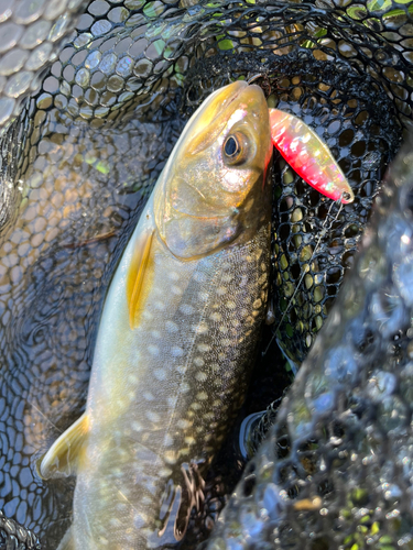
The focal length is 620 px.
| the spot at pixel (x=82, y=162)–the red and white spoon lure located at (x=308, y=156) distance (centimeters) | 7.4 |
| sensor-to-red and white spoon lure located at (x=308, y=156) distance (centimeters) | 17.8 |
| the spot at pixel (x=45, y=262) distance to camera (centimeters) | 20.7 |
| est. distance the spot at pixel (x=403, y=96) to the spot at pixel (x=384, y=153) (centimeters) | 1.7 |
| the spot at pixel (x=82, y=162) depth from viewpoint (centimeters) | 20.3 |
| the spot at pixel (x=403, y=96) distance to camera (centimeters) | 18.1 |
